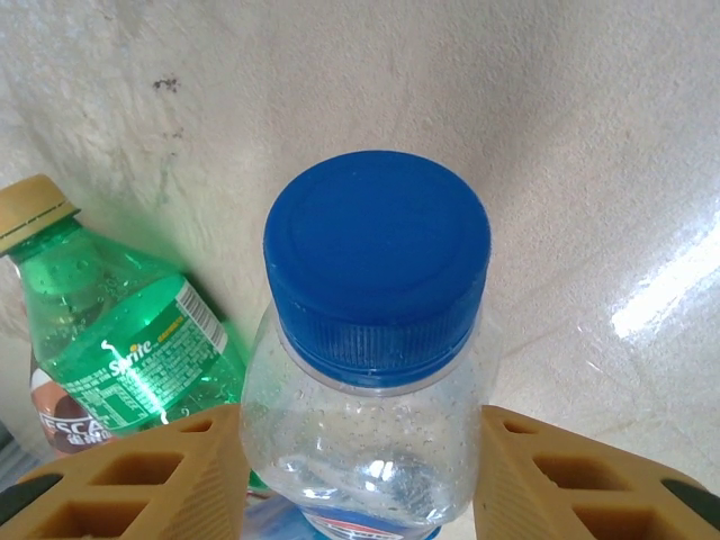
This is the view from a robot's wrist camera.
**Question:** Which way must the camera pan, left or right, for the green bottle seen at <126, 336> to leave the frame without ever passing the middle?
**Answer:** Right

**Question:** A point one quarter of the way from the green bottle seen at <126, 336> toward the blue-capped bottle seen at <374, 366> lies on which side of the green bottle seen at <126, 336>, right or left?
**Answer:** Right

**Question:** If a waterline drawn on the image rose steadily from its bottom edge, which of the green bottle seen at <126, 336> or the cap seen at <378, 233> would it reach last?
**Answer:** The cap

